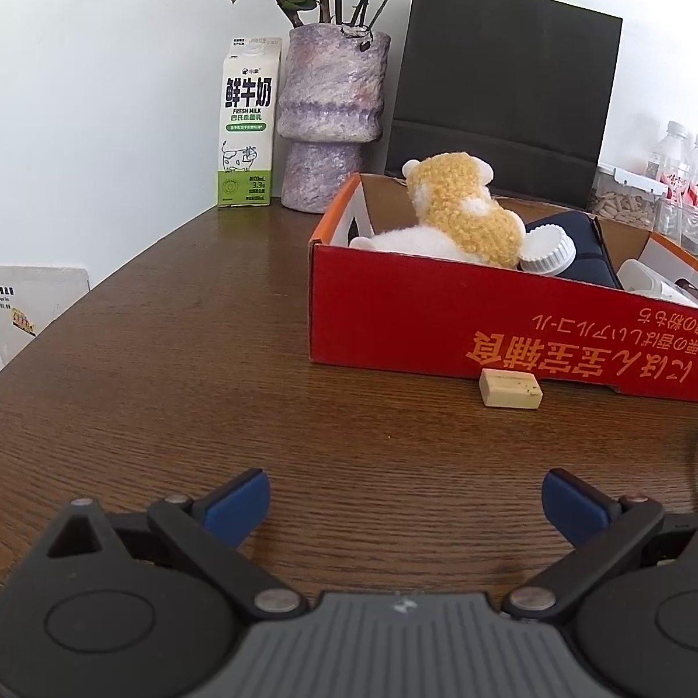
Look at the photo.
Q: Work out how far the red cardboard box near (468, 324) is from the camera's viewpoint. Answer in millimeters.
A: Approximately 227 mm
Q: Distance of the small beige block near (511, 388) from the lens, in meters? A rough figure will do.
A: Approximately 0.23 m
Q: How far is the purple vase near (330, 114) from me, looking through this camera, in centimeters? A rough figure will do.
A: Approximately 44 cm
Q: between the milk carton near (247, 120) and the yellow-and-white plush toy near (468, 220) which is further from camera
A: The milk carton
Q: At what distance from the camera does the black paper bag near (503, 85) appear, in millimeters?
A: Approximately 425 mm
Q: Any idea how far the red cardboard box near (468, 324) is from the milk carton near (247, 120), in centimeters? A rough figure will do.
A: Approximately 44 cm
